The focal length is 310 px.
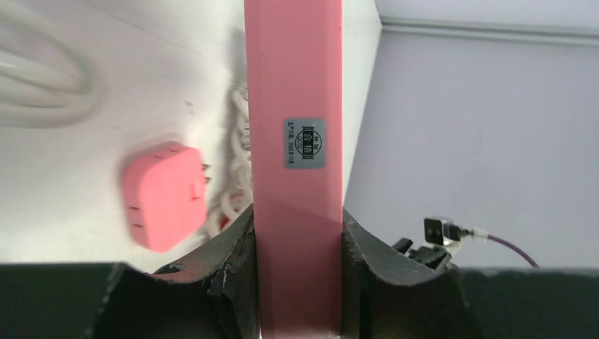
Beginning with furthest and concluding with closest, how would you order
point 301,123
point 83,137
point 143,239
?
point 143,239 > point 83,137 > point 301,123

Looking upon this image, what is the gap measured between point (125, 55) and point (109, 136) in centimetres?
4.6

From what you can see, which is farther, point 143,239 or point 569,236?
point 569,236

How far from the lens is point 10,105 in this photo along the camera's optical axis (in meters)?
0.126

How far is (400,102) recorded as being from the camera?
77.5cm

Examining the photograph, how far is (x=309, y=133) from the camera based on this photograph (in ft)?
0.321

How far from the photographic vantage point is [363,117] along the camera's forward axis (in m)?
0.797

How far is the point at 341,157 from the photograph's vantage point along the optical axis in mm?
100

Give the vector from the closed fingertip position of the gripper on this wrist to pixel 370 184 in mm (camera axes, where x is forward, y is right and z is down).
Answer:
(633, 170, 13)

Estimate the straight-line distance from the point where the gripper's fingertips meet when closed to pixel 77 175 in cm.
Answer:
11.8

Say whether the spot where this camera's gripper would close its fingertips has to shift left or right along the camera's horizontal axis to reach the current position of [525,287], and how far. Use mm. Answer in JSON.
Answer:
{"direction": "right", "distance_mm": 25}

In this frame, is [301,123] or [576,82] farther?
[576,82]

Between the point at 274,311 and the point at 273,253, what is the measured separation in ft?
0.071

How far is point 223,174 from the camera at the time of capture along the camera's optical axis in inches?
11.10

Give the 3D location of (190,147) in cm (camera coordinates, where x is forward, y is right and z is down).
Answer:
(21.5, -8.0, -1.7)

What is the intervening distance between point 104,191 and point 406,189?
692mm

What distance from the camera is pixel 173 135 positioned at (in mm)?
214

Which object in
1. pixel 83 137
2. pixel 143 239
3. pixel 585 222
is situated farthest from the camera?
pixel 585 222

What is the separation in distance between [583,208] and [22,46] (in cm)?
90.6

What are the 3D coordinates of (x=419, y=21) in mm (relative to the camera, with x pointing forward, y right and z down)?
(757, 288, -376)

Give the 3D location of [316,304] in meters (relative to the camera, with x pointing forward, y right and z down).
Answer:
(0.108, 0.004, 0.047)

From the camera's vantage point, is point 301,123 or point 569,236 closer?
point 301,123

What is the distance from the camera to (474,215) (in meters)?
0.714

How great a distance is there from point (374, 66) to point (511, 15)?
31.2 cm

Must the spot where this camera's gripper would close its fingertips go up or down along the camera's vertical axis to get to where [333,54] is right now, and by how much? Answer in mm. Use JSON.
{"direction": "up", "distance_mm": 54}

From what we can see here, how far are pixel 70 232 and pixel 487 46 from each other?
0.871 m

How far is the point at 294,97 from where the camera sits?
0.315 feet
